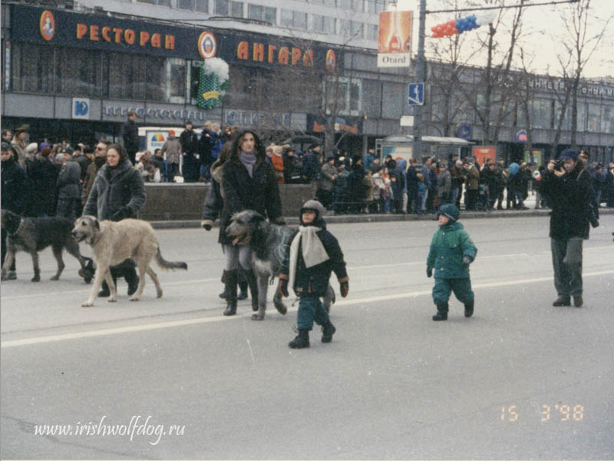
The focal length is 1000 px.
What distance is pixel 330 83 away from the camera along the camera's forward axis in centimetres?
5369

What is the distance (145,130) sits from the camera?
37.0m

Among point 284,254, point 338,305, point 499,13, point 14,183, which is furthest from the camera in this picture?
point 499,13

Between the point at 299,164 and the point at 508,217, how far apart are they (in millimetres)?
8075

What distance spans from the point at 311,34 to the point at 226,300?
58042mm

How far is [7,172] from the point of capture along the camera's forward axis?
42.3ft

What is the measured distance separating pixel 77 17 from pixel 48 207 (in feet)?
103

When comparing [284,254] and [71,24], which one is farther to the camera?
[71,24]

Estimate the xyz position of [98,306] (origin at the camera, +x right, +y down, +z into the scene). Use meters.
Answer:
(-2.13, 0.77, 10.21)

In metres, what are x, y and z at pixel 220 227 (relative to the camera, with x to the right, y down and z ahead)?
(-0.86, -0.03, 9.91)

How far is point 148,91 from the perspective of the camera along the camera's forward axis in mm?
51031

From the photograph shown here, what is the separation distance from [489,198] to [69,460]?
1132 inches

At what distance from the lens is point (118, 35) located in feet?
160

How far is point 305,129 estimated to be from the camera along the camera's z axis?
55531 mm

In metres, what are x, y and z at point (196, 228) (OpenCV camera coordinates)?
(-2.40, -0.04, 21.66)

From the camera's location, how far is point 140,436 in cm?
543

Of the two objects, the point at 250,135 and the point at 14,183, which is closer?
the point at 250,135

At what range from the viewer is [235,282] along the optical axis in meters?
9.84

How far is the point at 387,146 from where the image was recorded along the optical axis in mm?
37781

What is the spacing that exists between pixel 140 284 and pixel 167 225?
10816mm

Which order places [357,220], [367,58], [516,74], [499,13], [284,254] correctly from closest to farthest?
[284,254]
[357,220]
[499,13]
[516,74]
[367,58]

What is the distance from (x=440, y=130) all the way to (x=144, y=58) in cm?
1748

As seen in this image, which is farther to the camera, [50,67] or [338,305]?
[50,67]
